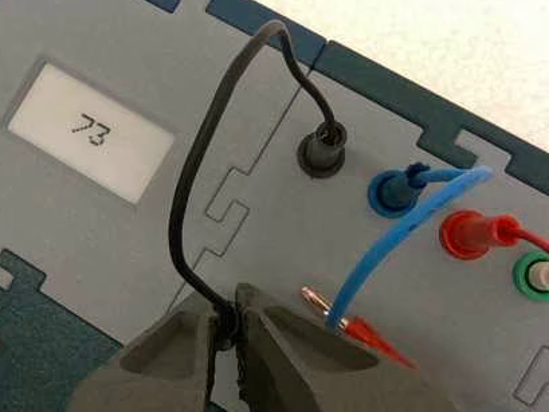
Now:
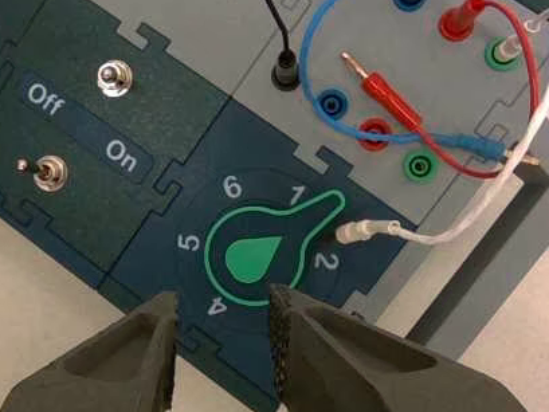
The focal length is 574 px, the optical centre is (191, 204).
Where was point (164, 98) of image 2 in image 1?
[41, 362]
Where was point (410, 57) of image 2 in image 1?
[403, 285]
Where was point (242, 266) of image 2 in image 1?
out of view
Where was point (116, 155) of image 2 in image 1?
out of view
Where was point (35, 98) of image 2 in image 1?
out of view
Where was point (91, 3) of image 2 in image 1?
out of view
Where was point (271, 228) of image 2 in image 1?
out of view
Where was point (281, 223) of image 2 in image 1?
out of view
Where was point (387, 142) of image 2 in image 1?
out of view
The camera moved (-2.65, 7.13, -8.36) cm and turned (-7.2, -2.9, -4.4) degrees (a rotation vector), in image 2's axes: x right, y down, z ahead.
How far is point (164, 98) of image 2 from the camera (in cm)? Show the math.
Match in image 1: (41, 362)
Lens distortion: small
Corrected for the turn = (41, 362) rotated by (7.2, 2.9, 4.4) degrees = (66, 275)
Parallax in y = 275 − 98 = 177 px
Pixels from centre = 275 − 204 = 71 px
Depth = (focal length × move down − pixels from centre × move ahead) ÷ parallax = (574 × 7.13 − 71 × (-8.36)) ÷ 177 = (4092.62 − (-593.56)) ÷ 177 = 4686.18 ÷ 177 = 26.5 cm
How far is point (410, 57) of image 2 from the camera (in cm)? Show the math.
Match in image 1: (403, 285)
Lens distortion: small
Corrected for the turn = (403, 285) rotated by (7.2, 2.9, 4.4) degrees = (430, 230)
Parallax in y = 230 − 57 = 173 px
Pixels from centre = 230 − 204 = 26 px
Depth = (focal length × move down − pixels from centre × move ahead) ÷ parallax = (574 × 7.13 − 26 × (-8.36)) ÷ 173 = (4092.62 − (-217.36)) ÷ 173 = 4309.98 ÷ 173 = 24.9 cm
